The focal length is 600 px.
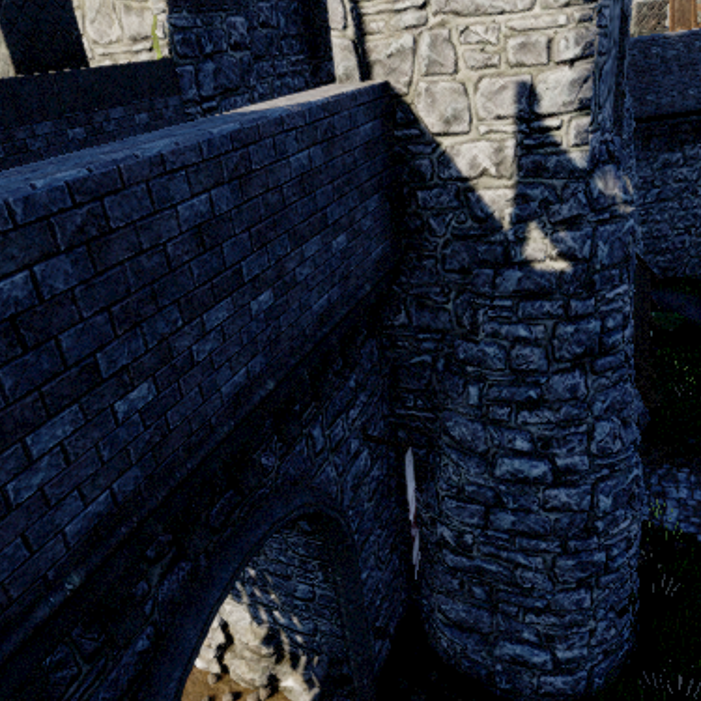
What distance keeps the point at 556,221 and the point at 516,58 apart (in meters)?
2.21

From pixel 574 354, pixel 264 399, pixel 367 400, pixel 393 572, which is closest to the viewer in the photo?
pixel 264 399

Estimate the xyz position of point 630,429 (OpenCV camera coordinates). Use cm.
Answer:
(458, 129, 994)

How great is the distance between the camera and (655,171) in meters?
22.9

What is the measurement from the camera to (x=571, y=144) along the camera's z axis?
8026 millimetres

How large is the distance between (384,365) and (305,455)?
3.02 metres

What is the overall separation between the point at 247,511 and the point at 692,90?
22316 mm

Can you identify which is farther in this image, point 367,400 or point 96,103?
point 367,400

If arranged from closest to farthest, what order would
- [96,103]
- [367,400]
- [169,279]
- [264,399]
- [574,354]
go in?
[169,279]
[264,399]
[96,103]
[574,354]
[367,400]

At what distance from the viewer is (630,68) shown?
20.7 meters

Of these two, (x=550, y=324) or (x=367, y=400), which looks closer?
(x=550, y=324)

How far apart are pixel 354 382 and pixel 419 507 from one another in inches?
143

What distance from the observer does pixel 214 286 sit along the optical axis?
5.30 meters

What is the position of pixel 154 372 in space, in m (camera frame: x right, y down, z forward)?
(-1.56, 0.18, 4.71)

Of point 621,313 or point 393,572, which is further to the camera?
point 393,572

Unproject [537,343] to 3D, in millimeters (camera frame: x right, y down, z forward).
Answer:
(2837, -114, 9181)

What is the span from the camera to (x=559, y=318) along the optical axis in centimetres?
900

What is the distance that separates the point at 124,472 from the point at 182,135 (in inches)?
112

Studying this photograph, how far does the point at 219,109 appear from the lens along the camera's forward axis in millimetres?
10711

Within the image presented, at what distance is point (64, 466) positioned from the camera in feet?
13.2

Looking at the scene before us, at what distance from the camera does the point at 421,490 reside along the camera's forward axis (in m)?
11.9

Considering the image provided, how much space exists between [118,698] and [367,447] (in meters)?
5.77

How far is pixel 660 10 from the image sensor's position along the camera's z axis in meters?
24.0
